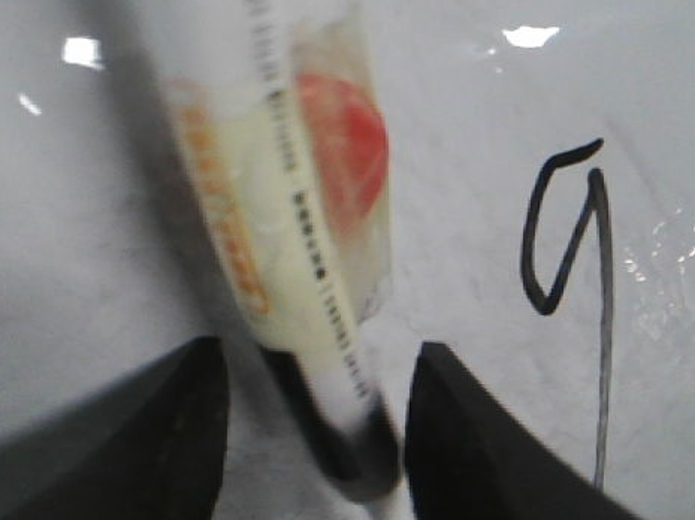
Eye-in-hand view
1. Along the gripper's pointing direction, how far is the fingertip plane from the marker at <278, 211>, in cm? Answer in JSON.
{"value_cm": 0.7}
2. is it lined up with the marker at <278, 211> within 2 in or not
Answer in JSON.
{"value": true}
